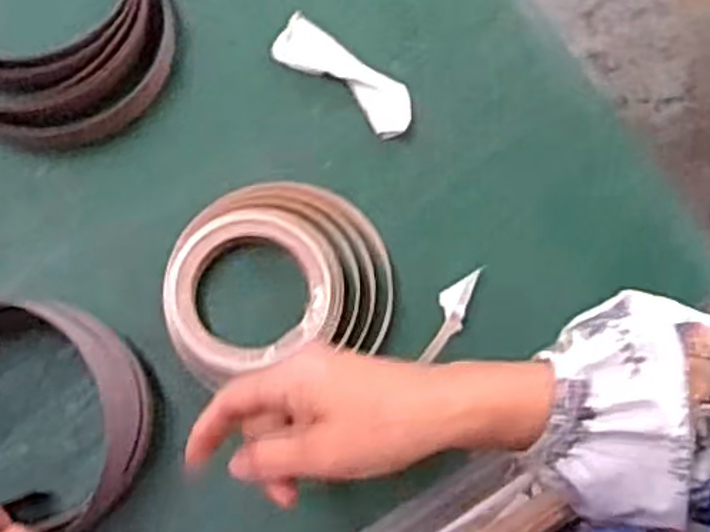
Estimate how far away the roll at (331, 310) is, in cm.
54.2
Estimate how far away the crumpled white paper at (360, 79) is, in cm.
57.9
